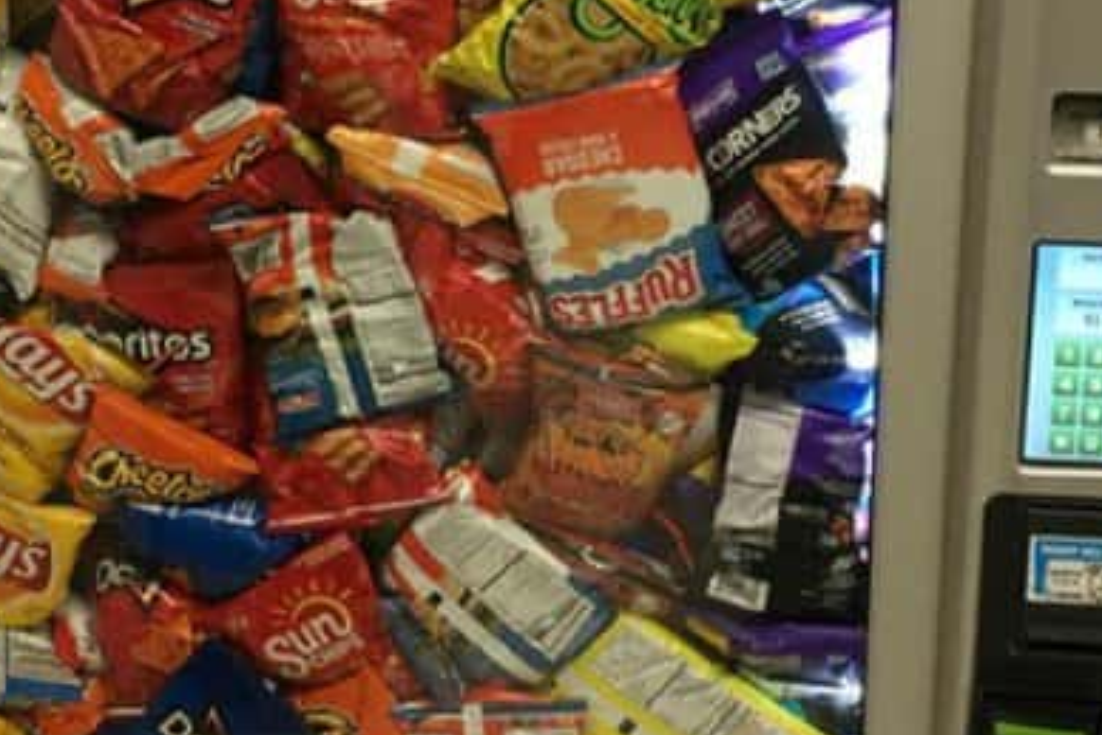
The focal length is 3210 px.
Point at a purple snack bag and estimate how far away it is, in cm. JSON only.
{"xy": [768, 151], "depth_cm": 239.1}
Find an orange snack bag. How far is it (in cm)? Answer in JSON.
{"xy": [149, 458], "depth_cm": 250.5}
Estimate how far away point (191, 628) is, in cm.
256.1
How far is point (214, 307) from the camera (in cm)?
247.8
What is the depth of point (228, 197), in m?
2.461
